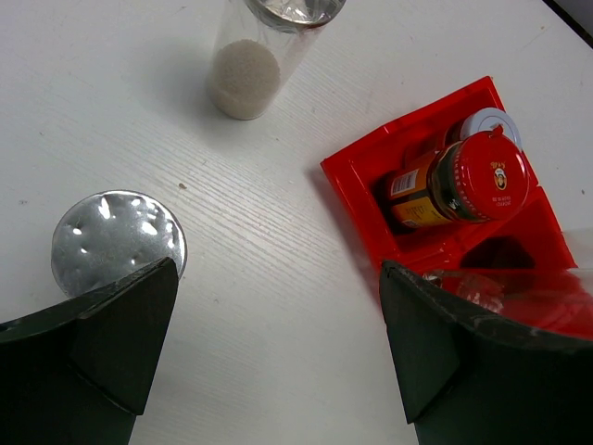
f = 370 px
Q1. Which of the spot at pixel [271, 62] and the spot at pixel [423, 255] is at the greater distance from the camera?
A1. the spot at pixel [423, 255]

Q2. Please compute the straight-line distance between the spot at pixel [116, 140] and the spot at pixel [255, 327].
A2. 20.1 cm

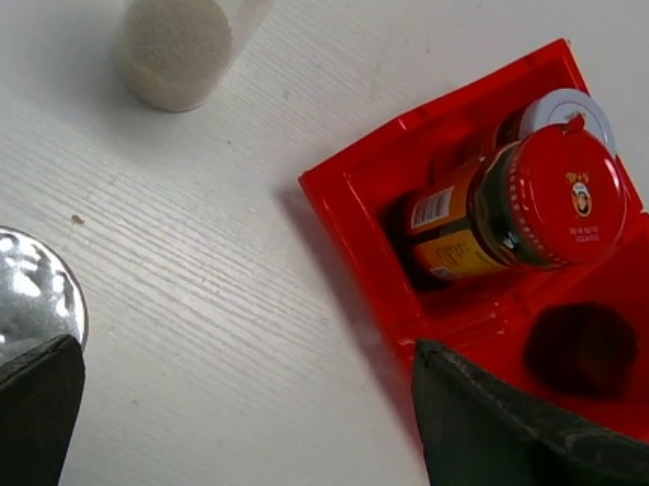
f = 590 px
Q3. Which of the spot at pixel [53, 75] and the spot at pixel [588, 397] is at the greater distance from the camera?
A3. the spot at pixel [588, 397]

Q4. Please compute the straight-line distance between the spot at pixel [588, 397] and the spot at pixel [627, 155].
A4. 21.8 cm

